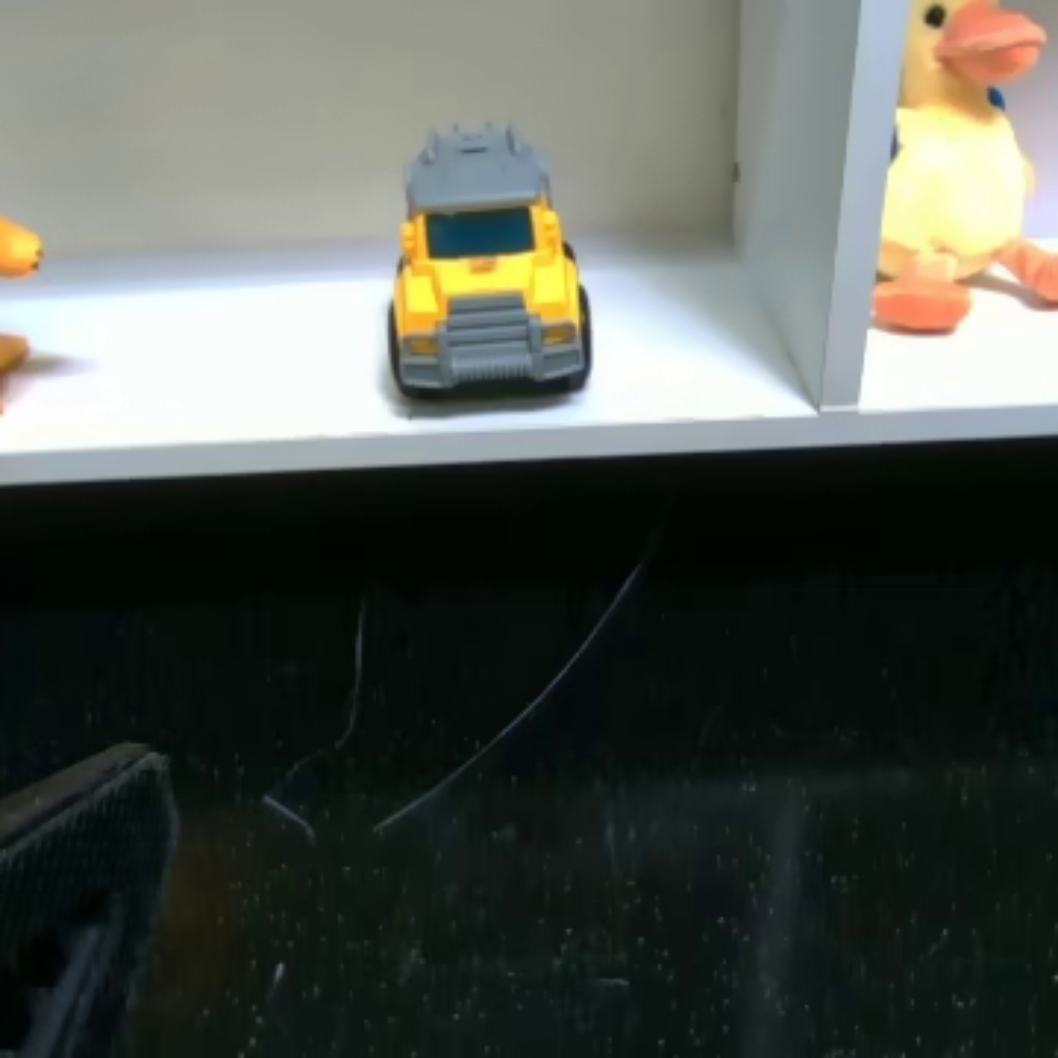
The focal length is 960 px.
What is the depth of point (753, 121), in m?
0.36
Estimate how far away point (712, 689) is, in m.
0.33
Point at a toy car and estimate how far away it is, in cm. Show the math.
Position in the image: (492, 321)
Opposite edges: (401, 265), (575, 256)
Span in pixels = √((575 − 401)² + (265 − 256)²) = 174 px
True span ≈ 5.2 cm
Distance from the camera = focal length × true span / span in pixels = 960 × 5.2 / 174 = 28.7 cm
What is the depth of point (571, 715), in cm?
32.0
